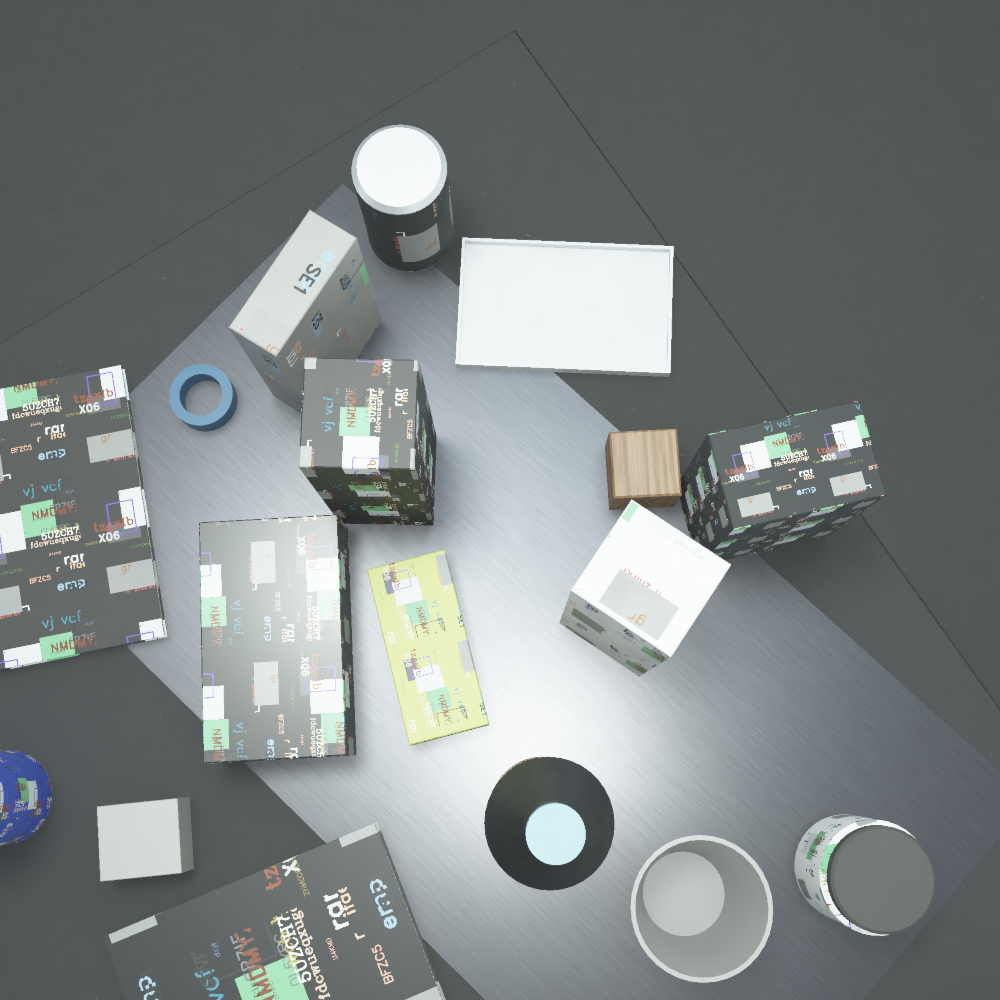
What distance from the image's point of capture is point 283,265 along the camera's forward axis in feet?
2.881

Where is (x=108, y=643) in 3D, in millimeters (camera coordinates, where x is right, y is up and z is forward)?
(-284, -104, 996)

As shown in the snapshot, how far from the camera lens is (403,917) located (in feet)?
3.108

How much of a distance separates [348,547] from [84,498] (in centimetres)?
19.8

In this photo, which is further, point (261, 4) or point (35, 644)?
point (261, 4)

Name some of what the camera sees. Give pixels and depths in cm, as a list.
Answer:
- box (276, 639): 94.4 cm
- tray (565, 307): 104.9 cm

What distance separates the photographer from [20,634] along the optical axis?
0.998m

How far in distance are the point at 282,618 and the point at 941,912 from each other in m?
0.507

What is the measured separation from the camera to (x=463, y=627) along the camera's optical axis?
38.60 inches

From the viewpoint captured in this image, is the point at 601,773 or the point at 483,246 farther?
the point at 483,246

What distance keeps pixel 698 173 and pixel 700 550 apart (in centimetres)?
102.7

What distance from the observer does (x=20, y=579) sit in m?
1.005

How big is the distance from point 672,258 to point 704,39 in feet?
2.731

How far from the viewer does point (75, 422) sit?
102.7 centimetres

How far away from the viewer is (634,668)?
0.970 m

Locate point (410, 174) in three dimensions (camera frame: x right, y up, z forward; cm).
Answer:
(-6.1, 22.3, 94.3)

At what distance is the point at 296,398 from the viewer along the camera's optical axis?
3.220ft

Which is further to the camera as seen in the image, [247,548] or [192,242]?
[192,242]
